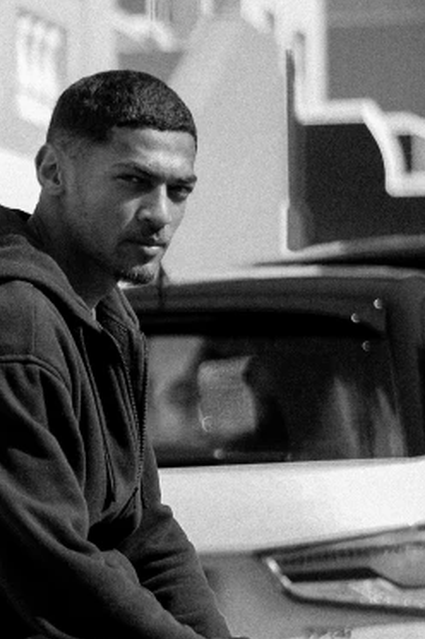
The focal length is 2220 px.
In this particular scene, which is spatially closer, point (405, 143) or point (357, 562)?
point (357, 562)

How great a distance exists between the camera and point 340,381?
569 centimetres

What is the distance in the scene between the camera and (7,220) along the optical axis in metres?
3.32

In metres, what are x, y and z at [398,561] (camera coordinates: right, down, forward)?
(0.43, 0.56, 5.18)

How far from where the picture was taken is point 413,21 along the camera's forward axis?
4636 centimetres

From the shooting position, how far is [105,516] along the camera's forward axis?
128 inches

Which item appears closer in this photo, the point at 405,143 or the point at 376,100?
the point at 405,143

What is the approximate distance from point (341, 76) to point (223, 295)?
39.7 meters

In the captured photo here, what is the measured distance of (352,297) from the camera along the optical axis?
19.4ft

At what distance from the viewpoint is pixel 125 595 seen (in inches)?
118

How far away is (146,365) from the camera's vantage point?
340 cm

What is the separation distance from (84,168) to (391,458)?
230 cm

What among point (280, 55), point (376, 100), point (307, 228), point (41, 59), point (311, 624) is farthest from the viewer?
point (376, 100)

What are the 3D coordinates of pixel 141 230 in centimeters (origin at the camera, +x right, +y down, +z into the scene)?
(-11, -13, 334)

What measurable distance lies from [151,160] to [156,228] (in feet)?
0.34

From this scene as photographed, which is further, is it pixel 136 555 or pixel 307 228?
pixel 307 228

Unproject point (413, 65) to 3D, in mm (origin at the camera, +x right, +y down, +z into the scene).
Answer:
(4123, -5198, 45864)

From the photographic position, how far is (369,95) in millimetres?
45432

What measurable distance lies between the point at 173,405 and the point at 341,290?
1.89 feet

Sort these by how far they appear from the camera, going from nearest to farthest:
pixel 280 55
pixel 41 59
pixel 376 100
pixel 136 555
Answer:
pixel 136 555 → pixel 41 59 → pixel 280 55 → pixel 376 100

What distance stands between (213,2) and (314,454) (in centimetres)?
2510

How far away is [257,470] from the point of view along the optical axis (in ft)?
17.3

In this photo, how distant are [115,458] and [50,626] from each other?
372mm
